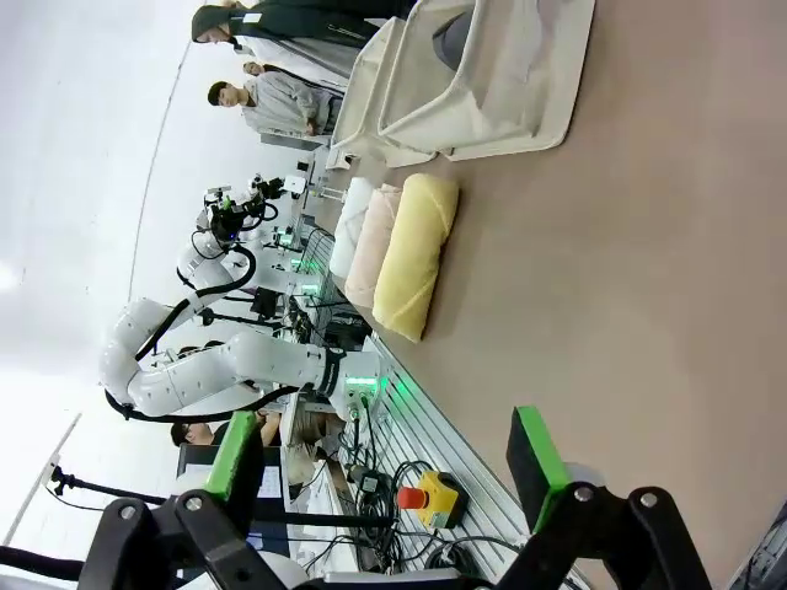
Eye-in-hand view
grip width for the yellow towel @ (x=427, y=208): 7.1 centimeters
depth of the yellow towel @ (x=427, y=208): 57.1 centimeters
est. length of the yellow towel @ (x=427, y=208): 21.1 centimeters
